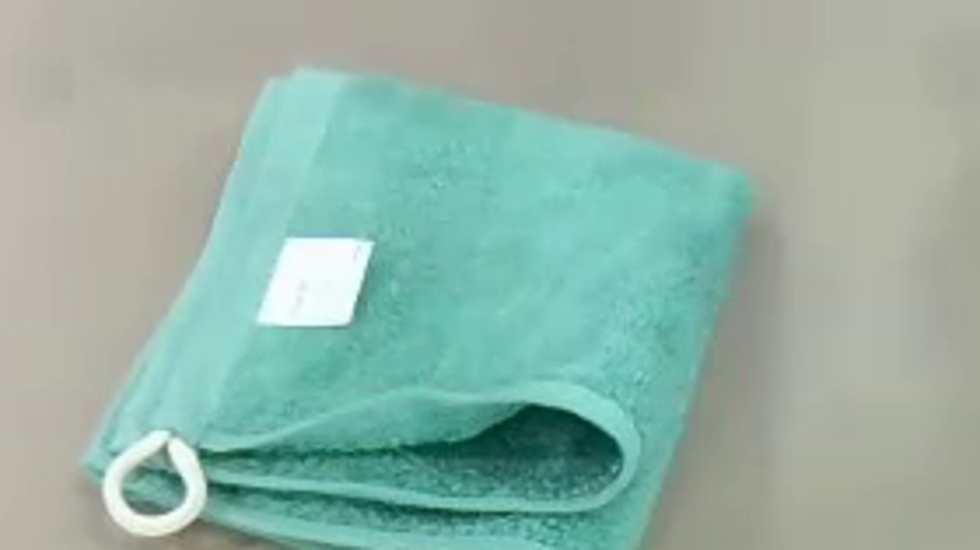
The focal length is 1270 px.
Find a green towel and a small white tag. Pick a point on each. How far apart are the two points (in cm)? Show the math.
Green towel: at (474, 439), depth ≈ 37.0 cm
Small white tag: at (316, 271), depth ≈ 39.4 cm
Difference in the image plane ≈ 7.4 cm
Depth difference = 39.4 - 37.0 = 2.4 cm
Distance = sqrt(difference in the image plane^2 + depth difference^2) = sqrt(7.4^2 + 2.4^2) = 7.8 cm
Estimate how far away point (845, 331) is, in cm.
42.5
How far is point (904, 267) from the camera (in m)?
0.444
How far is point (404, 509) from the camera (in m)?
0.363
